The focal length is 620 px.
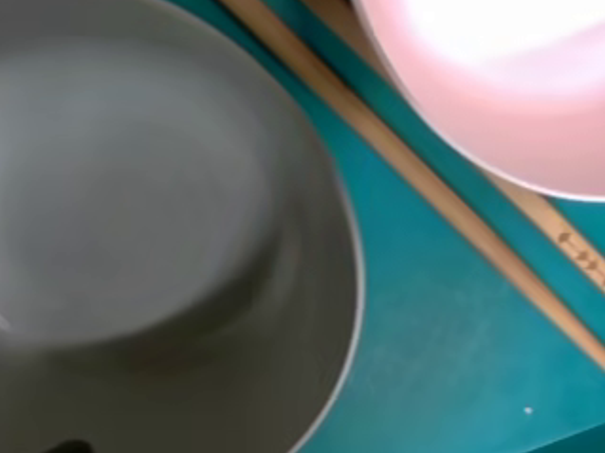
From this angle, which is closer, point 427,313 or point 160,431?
point 160,431

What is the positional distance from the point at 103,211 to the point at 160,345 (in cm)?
4.0

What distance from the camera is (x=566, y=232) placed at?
17.2cm

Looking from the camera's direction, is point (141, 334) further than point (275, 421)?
Yes

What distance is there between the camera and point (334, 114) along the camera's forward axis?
16.4cm

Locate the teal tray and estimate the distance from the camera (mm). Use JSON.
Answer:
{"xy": [469, 351], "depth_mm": 187}

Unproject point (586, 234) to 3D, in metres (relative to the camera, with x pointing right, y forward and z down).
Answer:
(0.085, 0.177, 0.002)

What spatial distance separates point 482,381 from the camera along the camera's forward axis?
0.191m

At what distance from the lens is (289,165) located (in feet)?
0.531

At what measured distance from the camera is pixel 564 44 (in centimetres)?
15.4

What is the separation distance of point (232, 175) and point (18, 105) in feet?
0.173

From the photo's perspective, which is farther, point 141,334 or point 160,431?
point 141,334

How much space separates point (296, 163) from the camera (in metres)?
0.158

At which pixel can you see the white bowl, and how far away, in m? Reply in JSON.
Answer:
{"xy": [52, 239], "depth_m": 0.172}

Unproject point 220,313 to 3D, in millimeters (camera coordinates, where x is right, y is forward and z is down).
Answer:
(-23, 178, 25)

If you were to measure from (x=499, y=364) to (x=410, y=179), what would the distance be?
6.9cm

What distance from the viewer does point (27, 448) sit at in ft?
0.488

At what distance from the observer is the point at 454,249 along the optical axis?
177 mm

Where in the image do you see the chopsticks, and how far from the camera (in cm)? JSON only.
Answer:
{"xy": [412, 171], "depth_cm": 16.8}

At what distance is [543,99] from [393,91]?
3.9 cm
